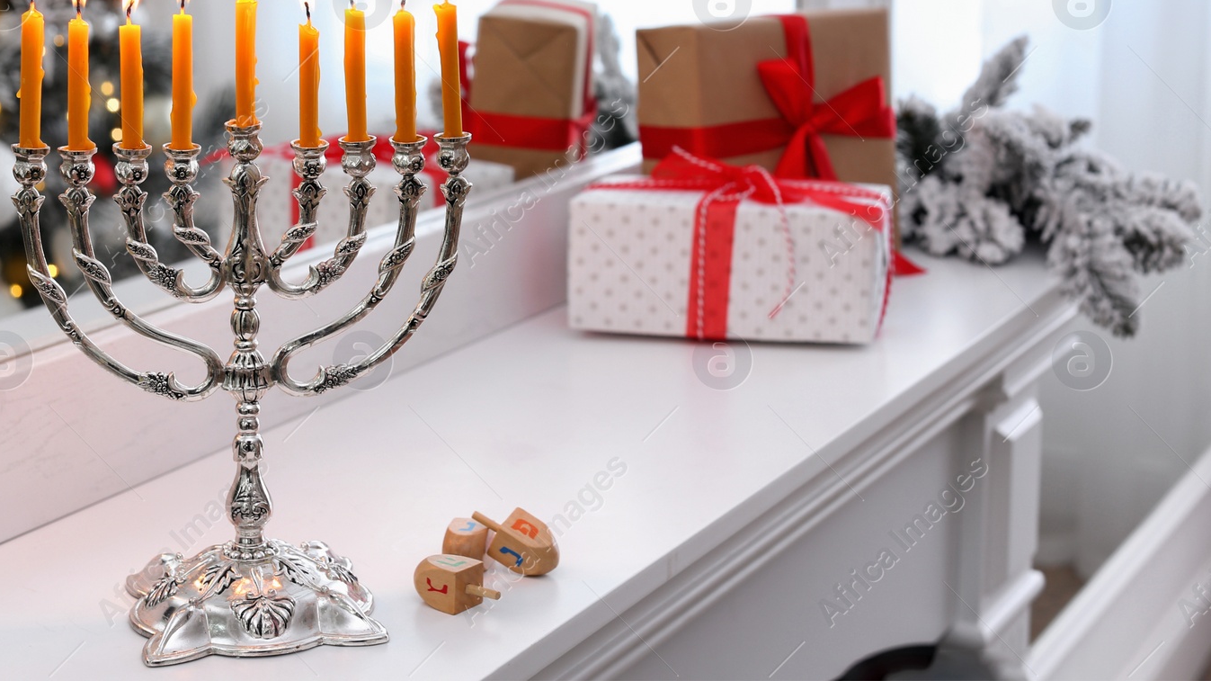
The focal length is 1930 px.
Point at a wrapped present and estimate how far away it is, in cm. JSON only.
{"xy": [729, 256], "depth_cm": 132.9}
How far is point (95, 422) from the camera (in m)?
1.050
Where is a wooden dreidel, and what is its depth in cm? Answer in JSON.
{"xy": [451, 583], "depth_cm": 92.3}
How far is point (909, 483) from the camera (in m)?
1.331
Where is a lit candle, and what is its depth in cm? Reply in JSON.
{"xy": [183, 53], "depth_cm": 84.8}
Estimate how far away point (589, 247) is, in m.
1.345
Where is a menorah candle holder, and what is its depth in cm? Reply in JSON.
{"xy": [252, 563], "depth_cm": 91.6}
